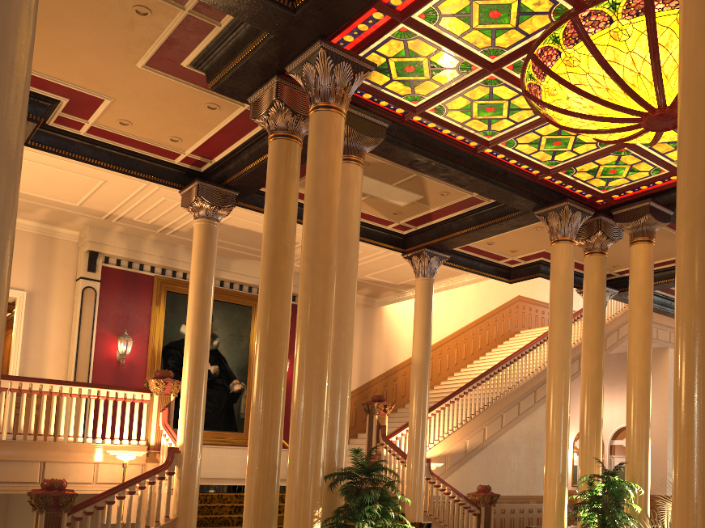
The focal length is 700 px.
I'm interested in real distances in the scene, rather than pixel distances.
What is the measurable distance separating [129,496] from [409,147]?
585 centimetres

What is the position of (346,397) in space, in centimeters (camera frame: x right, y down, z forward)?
(-5, 146, 771)

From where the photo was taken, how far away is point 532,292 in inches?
891

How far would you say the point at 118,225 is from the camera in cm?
1426

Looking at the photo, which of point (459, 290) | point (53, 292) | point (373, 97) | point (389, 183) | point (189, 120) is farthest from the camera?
point (459, 290)

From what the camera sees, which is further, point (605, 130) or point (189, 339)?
point (189, 339)

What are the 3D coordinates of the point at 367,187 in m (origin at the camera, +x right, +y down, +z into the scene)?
(0.22, -1.15, 11.35)

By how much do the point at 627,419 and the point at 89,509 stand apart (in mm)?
7507

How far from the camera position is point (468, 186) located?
10261 millimetres

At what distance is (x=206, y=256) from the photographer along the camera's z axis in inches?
419

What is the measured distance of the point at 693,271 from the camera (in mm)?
3564

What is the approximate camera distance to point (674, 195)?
10.5 metres

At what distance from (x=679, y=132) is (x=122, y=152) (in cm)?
839

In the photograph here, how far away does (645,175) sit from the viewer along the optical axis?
1018 centimetres

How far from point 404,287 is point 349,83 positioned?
1045 cm

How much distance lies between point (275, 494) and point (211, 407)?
342 inches

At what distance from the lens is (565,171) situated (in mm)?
10267

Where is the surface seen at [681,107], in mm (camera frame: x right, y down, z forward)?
(1774, -844, 3914)

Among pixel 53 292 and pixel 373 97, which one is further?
pixel 53 292

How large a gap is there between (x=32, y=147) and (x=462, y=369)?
13.2 metres

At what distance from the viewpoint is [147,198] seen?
12.8 m

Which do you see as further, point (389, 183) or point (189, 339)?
point (389, 183)

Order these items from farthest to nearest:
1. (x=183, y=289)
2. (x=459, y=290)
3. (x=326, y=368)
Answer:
(x=459, y=290), (x=183, y=289), (x=326, y=368)
